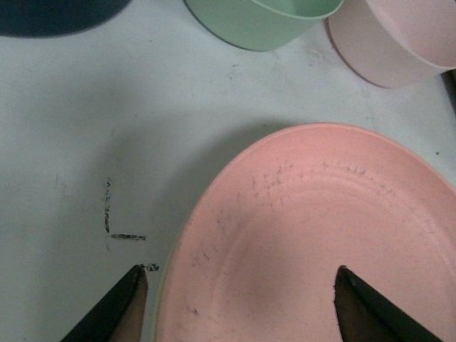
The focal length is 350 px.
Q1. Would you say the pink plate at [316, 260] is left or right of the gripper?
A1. right

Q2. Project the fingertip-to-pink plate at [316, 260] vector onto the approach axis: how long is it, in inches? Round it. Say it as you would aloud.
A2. three inches

